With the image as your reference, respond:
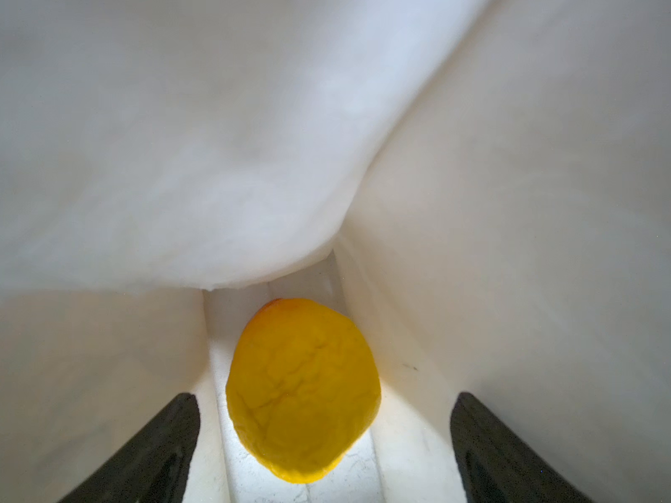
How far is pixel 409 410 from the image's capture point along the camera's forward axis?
0.432 ft

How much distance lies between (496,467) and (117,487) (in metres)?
0.09

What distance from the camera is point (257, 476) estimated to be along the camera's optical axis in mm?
160

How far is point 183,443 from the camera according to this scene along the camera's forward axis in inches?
3.24

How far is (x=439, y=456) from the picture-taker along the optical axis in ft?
0.40

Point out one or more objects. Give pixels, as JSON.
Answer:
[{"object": "yellow fruit", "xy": [302, 392]}]

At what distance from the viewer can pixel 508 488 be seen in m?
0.07

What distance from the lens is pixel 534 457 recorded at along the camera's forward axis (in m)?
0.07

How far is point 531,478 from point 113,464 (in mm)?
94

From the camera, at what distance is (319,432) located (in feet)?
0.38

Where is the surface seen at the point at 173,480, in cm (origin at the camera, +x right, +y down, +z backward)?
(-4.7, 6.1, -7.9)

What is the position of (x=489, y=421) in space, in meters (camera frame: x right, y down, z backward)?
(0.043, 0.045, -0.081)

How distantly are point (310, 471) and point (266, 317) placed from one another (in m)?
0.06

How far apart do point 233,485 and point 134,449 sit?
121mm

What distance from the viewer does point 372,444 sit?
0.17 meters
